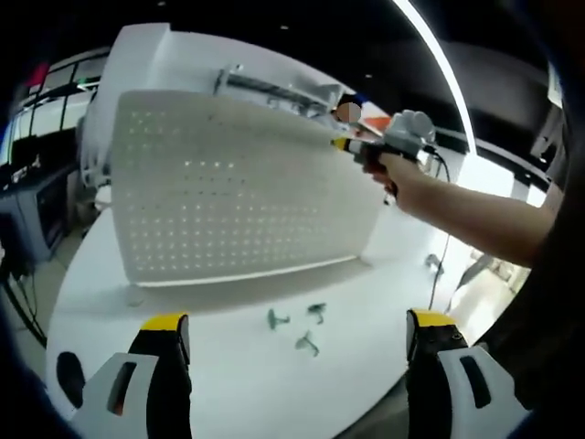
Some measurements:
| camera range to point <201, 75> (meters) | 1.785 |
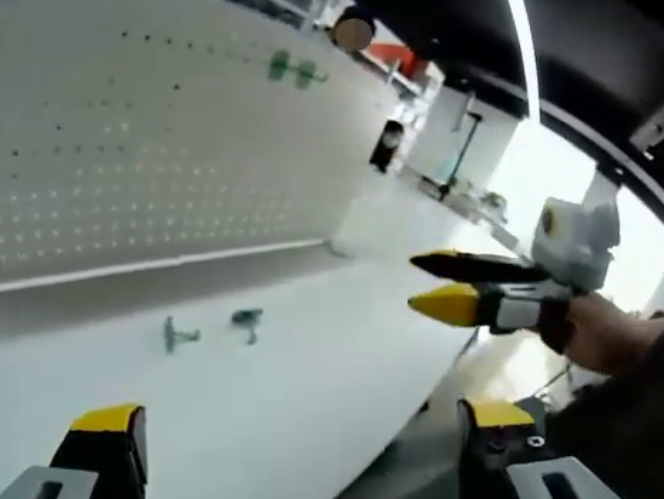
| camera range to point <381, 173> (meters) | 1.989 |
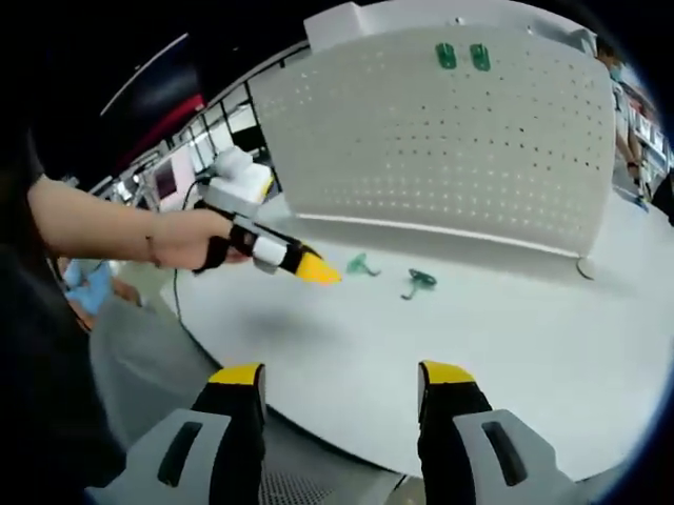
| camera range to point <365, 207> (meters) | 0.455 |
